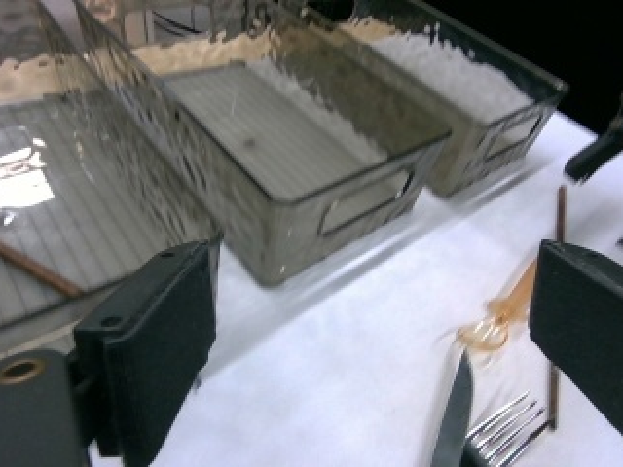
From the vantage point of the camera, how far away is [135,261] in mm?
261

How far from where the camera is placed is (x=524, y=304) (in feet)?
0.950

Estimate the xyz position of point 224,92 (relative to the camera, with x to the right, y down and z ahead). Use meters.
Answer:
(-0.081, -0.134, 0.407)

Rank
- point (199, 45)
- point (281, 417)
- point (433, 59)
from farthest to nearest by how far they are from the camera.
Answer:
point (433, 59), point (199, 45), point (281, 417)

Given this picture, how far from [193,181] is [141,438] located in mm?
229

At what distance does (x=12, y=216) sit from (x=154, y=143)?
0.379 feet

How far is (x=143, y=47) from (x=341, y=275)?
10.79 inches

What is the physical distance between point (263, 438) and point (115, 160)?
0.205 metres

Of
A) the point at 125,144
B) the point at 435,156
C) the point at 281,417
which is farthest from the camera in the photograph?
the point at 435,156

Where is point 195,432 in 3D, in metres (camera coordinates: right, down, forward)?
(-0.055, 0.096, 0.205)

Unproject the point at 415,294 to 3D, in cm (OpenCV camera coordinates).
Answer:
(7.1, 4.2, 28.4)

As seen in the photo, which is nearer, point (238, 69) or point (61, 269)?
point (61, 269)

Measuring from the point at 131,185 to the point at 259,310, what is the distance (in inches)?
4.78

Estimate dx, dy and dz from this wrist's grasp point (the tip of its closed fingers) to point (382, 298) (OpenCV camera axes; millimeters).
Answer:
(30, 35, 164)

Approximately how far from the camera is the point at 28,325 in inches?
6.03

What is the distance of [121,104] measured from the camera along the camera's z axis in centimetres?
24.3

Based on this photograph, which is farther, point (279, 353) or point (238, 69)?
point (238, 69)

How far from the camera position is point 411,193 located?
312mm

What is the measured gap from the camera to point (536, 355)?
26.5 centimetres

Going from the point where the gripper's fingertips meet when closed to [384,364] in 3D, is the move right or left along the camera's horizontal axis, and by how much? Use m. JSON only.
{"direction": "right", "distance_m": 0.026}

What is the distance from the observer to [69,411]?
0.055 meters

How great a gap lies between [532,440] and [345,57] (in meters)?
0.298

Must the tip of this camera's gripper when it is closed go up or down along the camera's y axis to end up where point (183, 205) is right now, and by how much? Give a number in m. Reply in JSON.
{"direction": "up", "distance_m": 0.022}

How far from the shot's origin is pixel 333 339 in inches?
9.87

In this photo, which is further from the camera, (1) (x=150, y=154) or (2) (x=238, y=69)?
(2) (x=238, y=69)

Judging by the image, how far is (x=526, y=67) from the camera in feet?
1.321

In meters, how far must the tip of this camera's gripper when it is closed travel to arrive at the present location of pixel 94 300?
0.111
